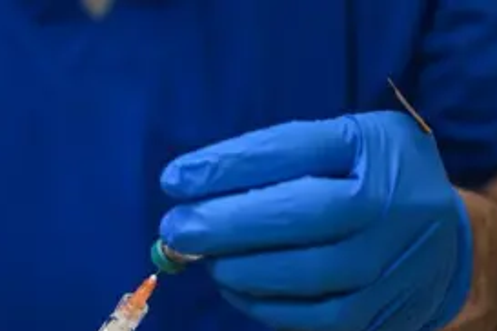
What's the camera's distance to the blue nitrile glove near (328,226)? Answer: approx. 104.1 cm
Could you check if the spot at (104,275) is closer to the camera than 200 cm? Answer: yes
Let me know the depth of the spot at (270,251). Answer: approx. 105.0 cm
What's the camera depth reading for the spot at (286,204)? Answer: approx. 103.3 cm
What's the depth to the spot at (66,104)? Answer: approx. 116.5 cm
